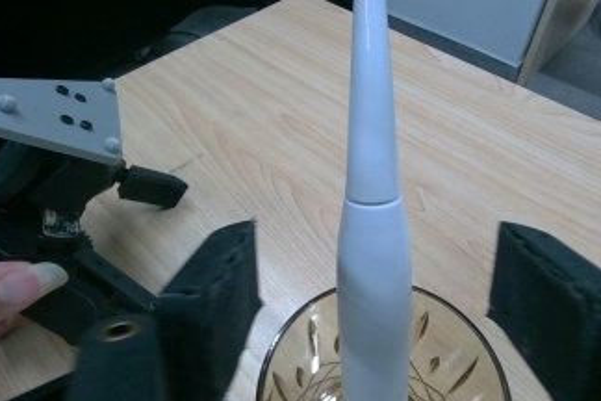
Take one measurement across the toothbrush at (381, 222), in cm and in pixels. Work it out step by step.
True span: about 1.4 cm
Edge pixels: (342, 222), (405, 222)
Span in pixels = 405 - 342 = 63 px
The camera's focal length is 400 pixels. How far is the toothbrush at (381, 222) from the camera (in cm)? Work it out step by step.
Depth = focal length * true span / span in pixels = 400 * 1.4 / 63 = 8.9 cm
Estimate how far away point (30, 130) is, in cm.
14.5
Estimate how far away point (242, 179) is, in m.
0.314
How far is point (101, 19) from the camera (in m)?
1.221
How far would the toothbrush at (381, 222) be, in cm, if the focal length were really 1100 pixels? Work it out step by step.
Depth = focal length * true span / span in pixels = 1100 * 1.4 / 63 = 24.4 cm
